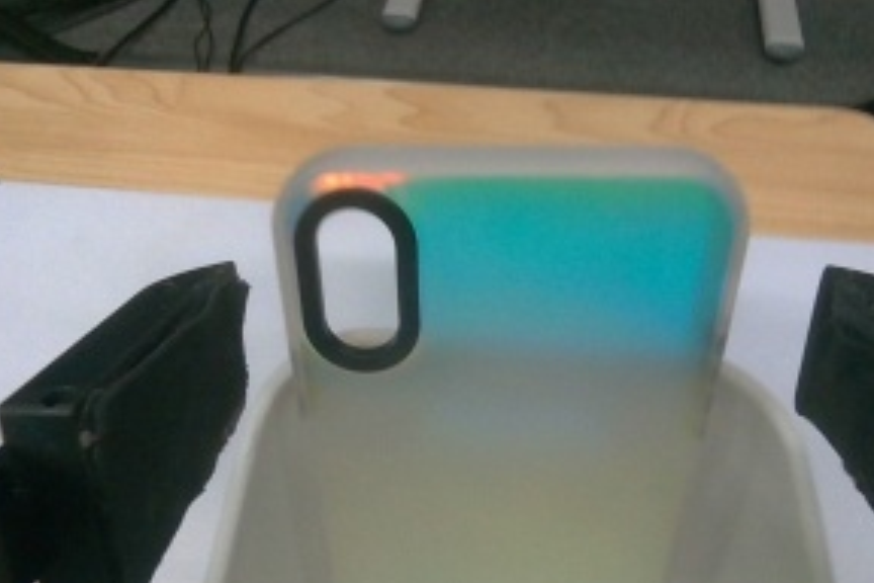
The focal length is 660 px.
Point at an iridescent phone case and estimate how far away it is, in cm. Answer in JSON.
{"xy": [502, 423], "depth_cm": 12.0}
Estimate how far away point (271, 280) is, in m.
0.250
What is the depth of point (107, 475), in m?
0.063
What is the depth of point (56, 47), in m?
1.284
